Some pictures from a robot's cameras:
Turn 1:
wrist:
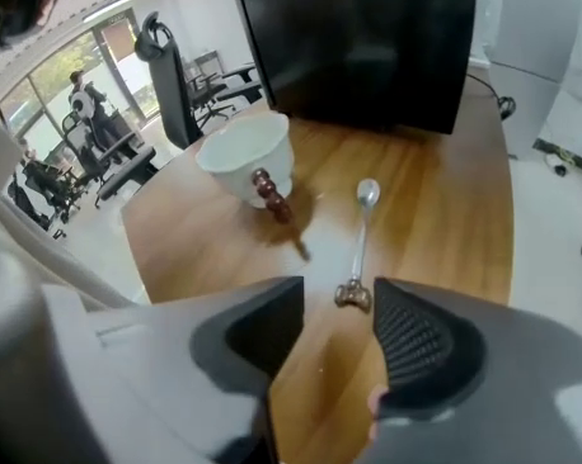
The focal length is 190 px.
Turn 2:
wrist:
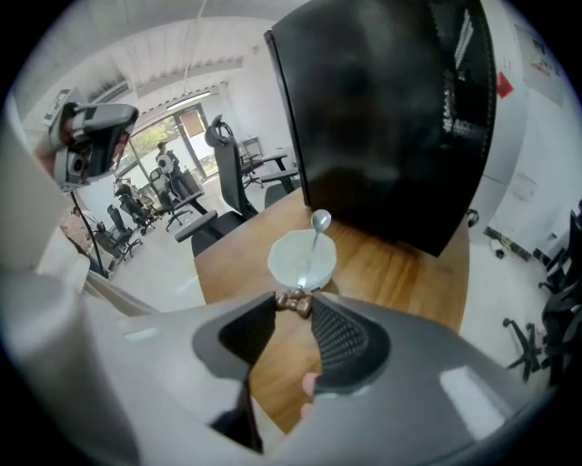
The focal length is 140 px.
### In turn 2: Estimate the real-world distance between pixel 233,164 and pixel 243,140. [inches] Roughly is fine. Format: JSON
{"result_in": 143}

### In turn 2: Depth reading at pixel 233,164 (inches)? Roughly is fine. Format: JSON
{"result_in": 25}

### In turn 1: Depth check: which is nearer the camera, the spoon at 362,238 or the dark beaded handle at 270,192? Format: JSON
{"result": "dark beaded handle"}

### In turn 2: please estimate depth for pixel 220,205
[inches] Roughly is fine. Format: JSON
{"result_in": 105}

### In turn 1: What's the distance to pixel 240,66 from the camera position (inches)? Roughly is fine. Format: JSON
{"result_in": 93}

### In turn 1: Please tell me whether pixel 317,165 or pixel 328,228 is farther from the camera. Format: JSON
{"result": "pixel 317,165"}

